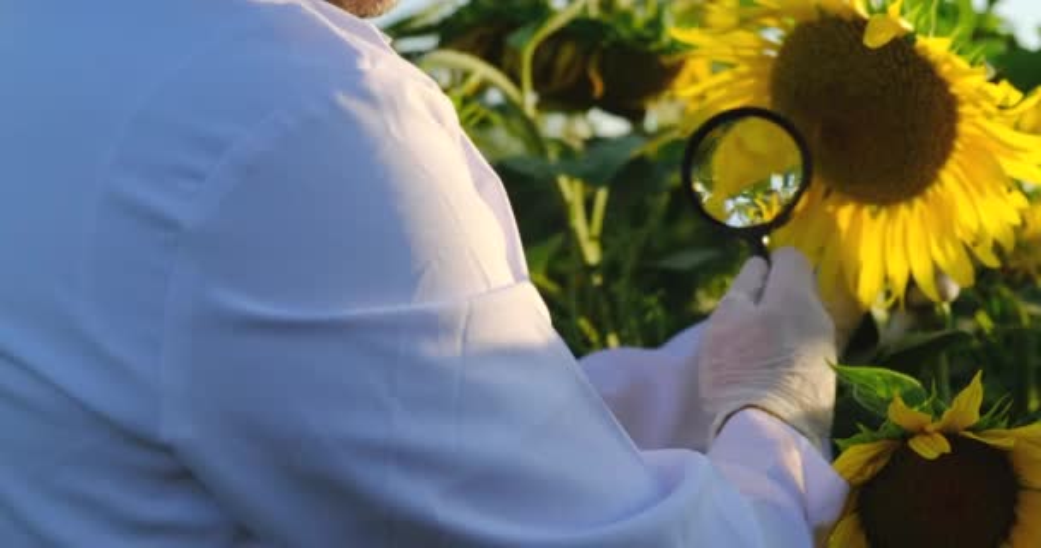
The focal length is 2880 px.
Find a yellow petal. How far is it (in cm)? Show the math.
Location: (922, 252)
Opposite edges: (913, 202), (932, 300)
Size in pixels = sqrt((932 - 913)^2 + (300 - 202)^2) = 100 px
Real size: about 7.3 cm
Distance from the camera = focal length * real size / size in pixels = 2880 * 7.3 / 100 = 210.2 cm
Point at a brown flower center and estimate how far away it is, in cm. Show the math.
Location: (865, 110)
Opposite edges: (790, 35), (935, 178)
Size in pixels = sqrt((935 - 790)^2 + (178 - 35)^2) = 204 px
Real size: about 14.9 cm
Distance from the camera = focal length * real size / size in pixels = 2880 * 14.9 / 204 = 210.4 cm
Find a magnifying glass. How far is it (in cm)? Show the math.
Location: (747, 172)
Opposite edges: (745, 107), (757, 254)
Size in pixels = sqrt((757 - 745)^2 + (254 - 107)^2) = 147 px
Real size: about 10.4 cm
Distance from the camera = focal length * real size / size in pixels = 2880 * 10.4 / 147 = 203.8 cm
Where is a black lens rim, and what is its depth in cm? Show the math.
Location: (731, 119)
Opposite edges: (723, 112), (773, 230)
Size in pixels = sqrt((773 - 723)^2 + (230 - 112)^2) = 128 px
Real size: about 8.9 cm
Distance from the camera = focal length * real size / size in pixels = 2880 * 8.9 / 128 = 200.2 cm
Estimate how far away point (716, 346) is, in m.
1.936
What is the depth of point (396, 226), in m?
1.475
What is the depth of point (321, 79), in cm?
148.4
